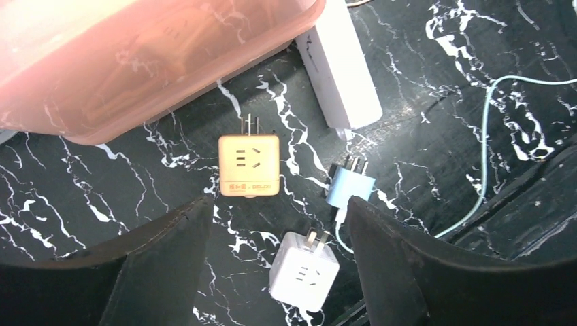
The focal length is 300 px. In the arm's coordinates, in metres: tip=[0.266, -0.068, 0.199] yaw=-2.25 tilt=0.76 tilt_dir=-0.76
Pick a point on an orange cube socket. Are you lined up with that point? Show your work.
Orange cube socket: pixel (249, 165)
Where the gripper would land if it went straight down: (270, 167)
Offset right in the picture ~ -0.020 m
Offset up in the picture ~ 0.002 m
Picture right, in the arm's axes = (cos(yaw), sin(yaw)) = (cos(-2.25), sin(-2.25)) = (-0.628, -0.778)
Picture up, in the arm's axes = (-sin(yaw), cos(yaw)) = (0.778, -0.628)
Move = offset right * picture right + offset up * picture up = -0.020 * (-0.628, -0.778) + 0.002 * (0.778, -0.628) = (0.014, 0.014) m
New position = tip + move = (0.266, -0.068) + (0.014, 0.014) = (0.280, -0.054) m
Distance to move = sqrt(0.014**2 + 0.014**2) = 0.01980 m
Lined up (within 0.02 m)? 0.01980 < 0.02, so yes
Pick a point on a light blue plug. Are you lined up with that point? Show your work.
Light blue plug: pixel (350, 186)
Where the gripper would land if it went straight down: (270, 167)
Offset right in the picture ~ 0.086 m
Offset up in the picture ~ -0.026 m
Picture right, in the arm's axes = (cos(yaw), sin(yaw)) = (cos(-2.25), sin(-2.25)) = (-0.628, -0.778)
Picture up, in the arm's axes = (-sin(yaw), cos(yaw)) = (0.778, -0.628)
Move = offset right * picture right + offset up * picture up = 0.086 * (-0.628, -0.778) + (-0.026) * (0.778, -0.628) = (-0.074, -0.051) m
New position = tip + move = (0.266, -0.068) + (-0.074, -0.051) = (0.192, -0.119) m
Distance to move = sqrt((-0.074)**2 + (-0.051)**2) = 0.090 m
Lined up (within 0.02 m)? 0.090 >= 0.02, so no
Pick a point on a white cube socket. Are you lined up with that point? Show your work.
White cube socket: pixel (303, 272)
Where the gripper would land if it went straight down: (270, 167)
Offset right in the picture ~ 0.033 m
Offset up in the picture ~ -0.106 m
Picture right, in the arm's axes = (cos(yaw), sin(yaw)) = (cos(-2.25), sin(-2.25)) = (-0.628, -0.778)
Picture up, in the arm's axes = (-sin(yaw), cos(yaw)) = (0.778, -0.628)
Move = offset right * picture right + offset up * picture up = 0.033 * (-0.628, -0.778) + (-0.106) * (0.778, -0.628) = (-0.103, 0.041) m
New position = tip + move = (0.266, -0.068) + (-0.103, 0.041) = (0.163, -0.027) m
Distance to move = sqrt((-0.103)**2 + 0.041**2) = 0.111 m
Lined up (within 0.02 m)? 0.111 >= 0.02, so no
